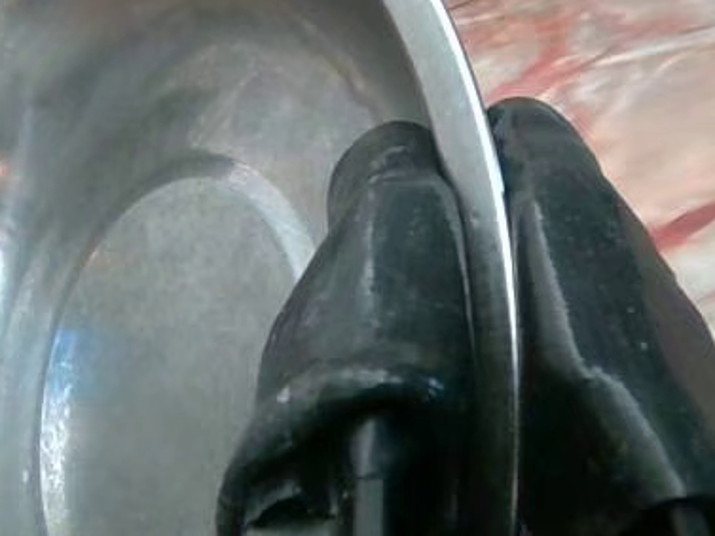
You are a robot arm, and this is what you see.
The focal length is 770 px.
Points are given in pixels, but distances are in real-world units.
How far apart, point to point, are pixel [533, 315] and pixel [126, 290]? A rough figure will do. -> That's roughly 122 mm.
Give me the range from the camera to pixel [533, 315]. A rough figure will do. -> The depth is 62 mm.
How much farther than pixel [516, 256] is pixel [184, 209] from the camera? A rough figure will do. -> It's 89 mm farther away.
